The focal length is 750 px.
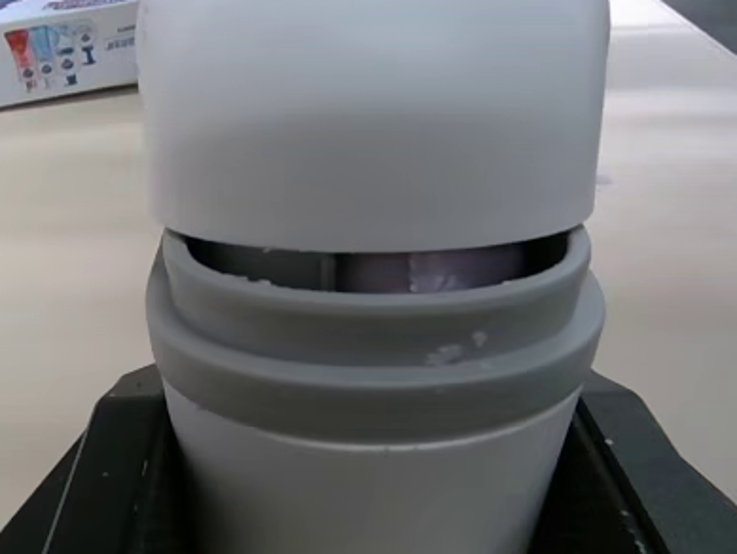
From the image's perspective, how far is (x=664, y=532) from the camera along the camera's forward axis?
0.205ft

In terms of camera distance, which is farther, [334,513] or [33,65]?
[33,65]

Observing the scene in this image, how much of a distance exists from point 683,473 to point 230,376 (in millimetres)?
42

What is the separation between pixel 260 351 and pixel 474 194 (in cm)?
2.1

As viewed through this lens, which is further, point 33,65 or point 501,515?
point 33,65

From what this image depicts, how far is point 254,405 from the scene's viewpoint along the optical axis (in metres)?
0.061

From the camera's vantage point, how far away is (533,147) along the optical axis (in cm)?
6.2

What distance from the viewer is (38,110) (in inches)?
12.31

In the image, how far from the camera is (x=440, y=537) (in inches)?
2.68

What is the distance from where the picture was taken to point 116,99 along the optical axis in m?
0.323

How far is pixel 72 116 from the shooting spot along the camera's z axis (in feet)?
1.010

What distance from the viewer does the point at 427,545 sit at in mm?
68

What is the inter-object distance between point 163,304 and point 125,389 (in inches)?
0.60

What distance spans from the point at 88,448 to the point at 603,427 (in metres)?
0.050

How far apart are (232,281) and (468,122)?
0.023 m

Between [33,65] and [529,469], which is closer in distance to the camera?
[529,469]

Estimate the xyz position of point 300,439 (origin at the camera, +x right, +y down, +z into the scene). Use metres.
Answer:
(-0.006, 0.014, 0.061)

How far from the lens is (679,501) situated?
0.066 metres

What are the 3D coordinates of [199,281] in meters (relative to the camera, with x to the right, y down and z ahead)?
(-0.014, 0.000, 0.061)

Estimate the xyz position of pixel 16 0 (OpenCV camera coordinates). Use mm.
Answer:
(-152, -120, 313)
